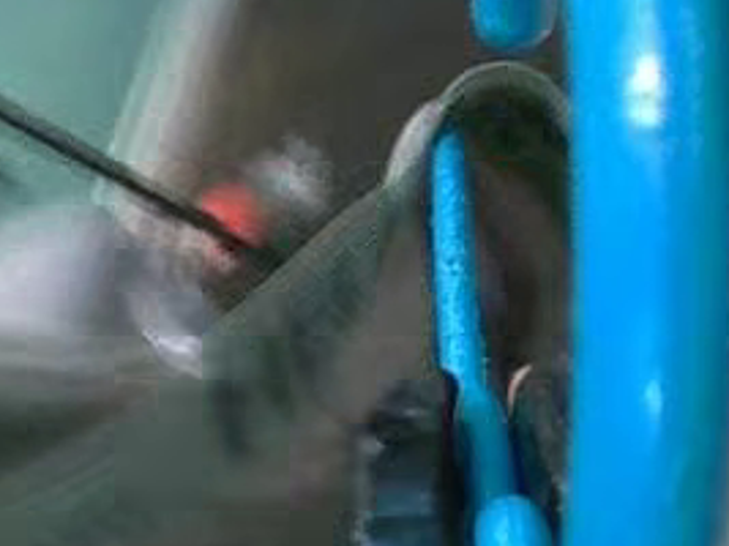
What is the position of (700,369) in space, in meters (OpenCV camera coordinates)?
(0.014, 0.004, 0.046)

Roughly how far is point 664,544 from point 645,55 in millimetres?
22

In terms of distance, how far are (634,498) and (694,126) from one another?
17 millimetres

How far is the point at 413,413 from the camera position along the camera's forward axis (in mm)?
88

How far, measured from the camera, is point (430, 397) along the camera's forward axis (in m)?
0.090

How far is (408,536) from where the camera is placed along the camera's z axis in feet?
0.245

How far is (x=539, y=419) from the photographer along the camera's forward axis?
0.086m

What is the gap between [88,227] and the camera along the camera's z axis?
45.44 inches

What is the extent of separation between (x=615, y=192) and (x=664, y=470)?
0.012m

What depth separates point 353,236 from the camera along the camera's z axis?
0.144 m

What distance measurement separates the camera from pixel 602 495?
0.163ft

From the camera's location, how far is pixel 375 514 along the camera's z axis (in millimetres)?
77

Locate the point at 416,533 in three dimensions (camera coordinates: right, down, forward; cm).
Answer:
(0.4, 1.8, 7.5)

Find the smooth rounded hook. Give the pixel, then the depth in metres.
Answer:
[610, 238], 0.047 metres
